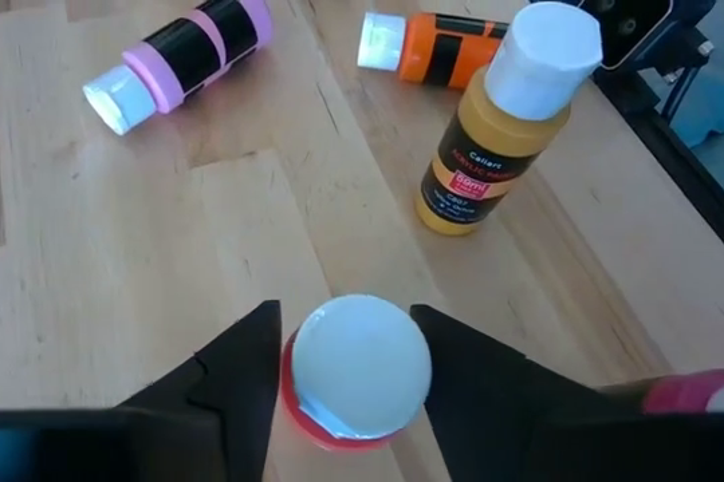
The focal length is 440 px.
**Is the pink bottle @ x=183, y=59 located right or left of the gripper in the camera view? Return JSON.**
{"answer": "left"}

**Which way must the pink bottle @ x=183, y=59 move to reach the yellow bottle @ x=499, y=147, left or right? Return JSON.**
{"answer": "right"}

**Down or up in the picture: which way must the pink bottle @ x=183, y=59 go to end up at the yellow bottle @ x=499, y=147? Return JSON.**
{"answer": "down"}

